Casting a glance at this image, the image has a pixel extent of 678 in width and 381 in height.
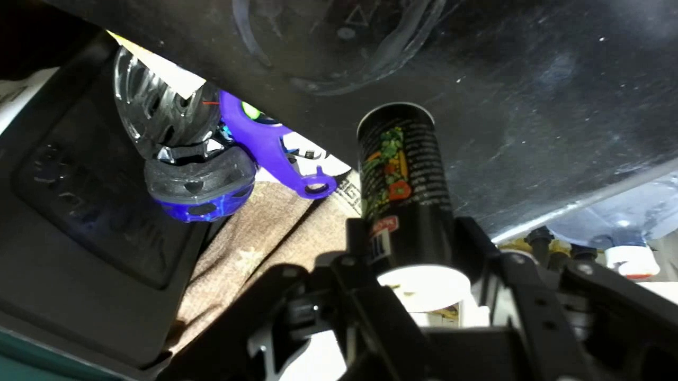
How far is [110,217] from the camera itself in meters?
0.728

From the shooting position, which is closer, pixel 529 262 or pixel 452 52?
pixel 529 262

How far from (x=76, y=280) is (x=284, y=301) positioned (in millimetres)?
696

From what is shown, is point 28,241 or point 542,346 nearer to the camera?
point 542,346

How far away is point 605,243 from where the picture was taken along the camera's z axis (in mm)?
754

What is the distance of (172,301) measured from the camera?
836 millimetres

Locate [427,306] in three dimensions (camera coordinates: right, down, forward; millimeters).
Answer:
(36, 48, 162)

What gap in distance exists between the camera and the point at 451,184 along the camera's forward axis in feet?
1.011

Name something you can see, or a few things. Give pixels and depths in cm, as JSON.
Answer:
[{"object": "pepper cellar", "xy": [407, 169], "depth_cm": 16.7}, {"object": "helmet", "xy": [183, 121], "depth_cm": 69.7}, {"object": "black table", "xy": [529, 106], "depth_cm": 24.0}]

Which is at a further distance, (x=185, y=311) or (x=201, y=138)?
(x=185, y=311)

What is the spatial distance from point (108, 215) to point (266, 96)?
1.975 ft

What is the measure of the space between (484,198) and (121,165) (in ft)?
2.345

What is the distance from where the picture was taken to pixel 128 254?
750 millimetres

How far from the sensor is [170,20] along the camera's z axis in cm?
23.6

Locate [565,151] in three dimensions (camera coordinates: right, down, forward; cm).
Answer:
(14.9, -2.8, 25.7)

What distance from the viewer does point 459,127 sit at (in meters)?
0.263

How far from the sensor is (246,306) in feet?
0.332

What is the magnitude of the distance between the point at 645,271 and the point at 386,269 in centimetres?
73.6
